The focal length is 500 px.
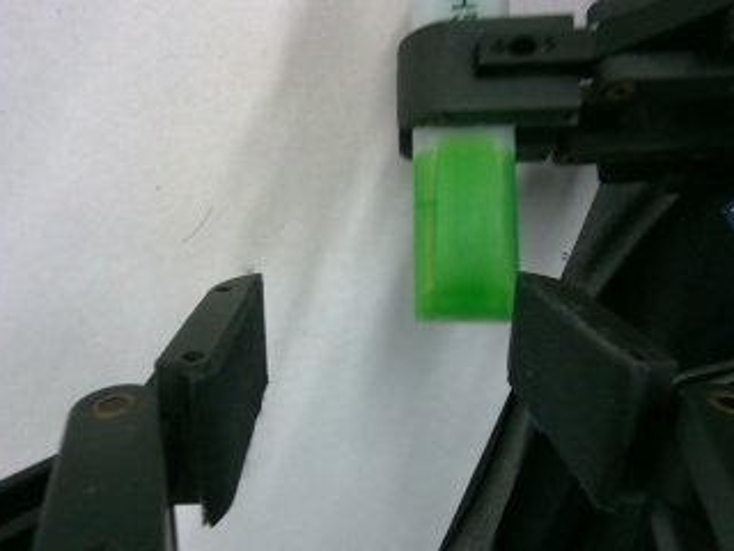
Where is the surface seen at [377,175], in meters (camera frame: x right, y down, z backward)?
(0.004, -0.035, -0.177)

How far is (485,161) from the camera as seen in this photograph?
0.365ft

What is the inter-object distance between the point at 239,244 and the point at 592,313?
4.51 inches

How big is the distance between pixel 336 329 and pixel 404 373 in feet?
0.098

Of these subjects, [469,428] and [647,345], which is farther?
[469,428]

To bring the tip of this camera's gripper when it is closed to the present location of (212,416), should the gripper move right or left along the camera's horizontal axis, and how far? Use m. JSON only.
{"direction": "left", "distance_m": 0.027}

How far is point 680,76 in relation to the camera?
0.335ft

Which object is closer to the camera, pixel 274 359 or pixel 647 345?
pixel 647 345

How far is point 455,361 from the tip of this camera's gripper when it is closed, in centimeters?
7.9

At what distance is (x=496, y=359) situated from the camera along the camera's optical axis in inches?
7.42

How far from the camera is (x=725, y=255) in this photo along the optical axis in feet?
0.899

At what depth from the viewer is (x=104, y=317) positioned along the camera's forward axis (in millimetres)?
152

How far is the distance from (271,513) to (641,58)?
164mm

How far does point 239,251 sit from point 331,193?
3.7cm

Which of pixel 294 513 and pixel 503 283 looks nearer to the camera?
pixel 503 283

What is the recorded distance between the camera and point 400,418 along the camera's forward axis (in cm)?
17.8

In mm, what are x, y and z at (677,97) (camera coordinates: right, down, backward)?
(67, -38, -109)

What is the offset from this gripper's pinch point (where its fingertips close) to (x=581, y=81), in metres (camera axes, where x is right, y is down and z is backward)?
(0.043, -0.051, 0.000)

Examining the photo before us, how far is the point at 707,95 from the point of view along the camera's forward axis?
0.356 feet

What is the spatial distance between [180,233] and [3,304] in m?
0.056

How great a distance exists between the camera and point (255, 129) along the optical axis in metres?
0.166

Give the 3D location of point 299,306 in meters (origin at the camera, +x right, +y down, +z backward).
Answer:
(-0.023, 0.010, -0.169)

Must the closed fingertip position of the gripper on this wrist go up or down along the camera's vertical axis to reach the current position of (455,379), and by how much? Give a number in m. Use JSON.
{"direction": "down", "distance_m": 0.031}

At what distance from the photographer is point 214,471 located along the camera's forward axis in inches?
2.81

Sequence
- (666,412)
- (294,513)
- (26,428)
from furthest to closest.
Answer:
1. (294,513)
2. (26,428)
3. (666,412)

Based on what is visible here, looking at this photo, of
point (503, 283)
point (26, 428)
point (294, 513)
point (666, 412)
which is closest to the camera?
point (666, 412)

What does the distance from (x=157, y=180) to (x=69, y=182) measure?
2.6 cm
